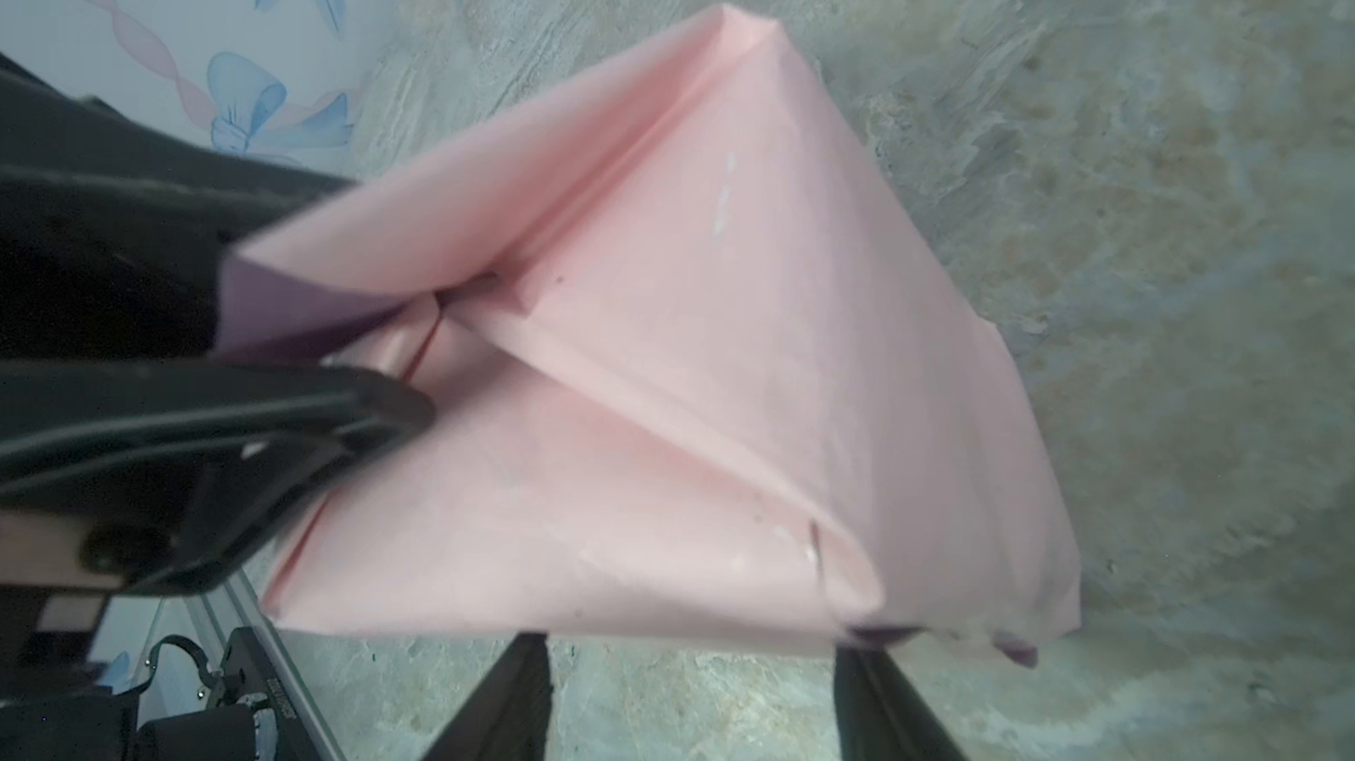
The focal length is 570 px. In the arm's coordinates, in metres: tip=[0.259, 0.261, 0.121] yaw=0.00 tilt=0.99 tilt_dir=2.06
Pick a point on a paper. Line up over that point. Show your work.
Paper: pixel (727, 280)
Where the gripper would land: (892, 614)
Gap right in the picture: about 0.028 m, ignoring height (the point only appears left of the landing spot because of the viewpoint)
Gap up in the picture: about 0.046 m
Picture right, in the arm's axes = (cos(yaw), sin(yaw)) = (cos(0.00), sin(0.00)) = (1.000, 0.000)
Picture up, in the arm's axes = (-sin(yaw), cos(yaw)) = (0.000, 1.000)
Move = gap right * picture right + gap up * picture up = 0.028 * (1.000, 0.000) + 0.046 * (0.000, 1.000) = (0.028, 0.046) m
New position = tip + move = (0.259, 0.261) + (0.028, 0.046) = (0.287, 0.307) m
Distance to move = sqrt(0.028^2 + 0.046^2) = 0.054 m
Lined up before moving (within 0.02 m)? 0.054 >= 0.02, so no
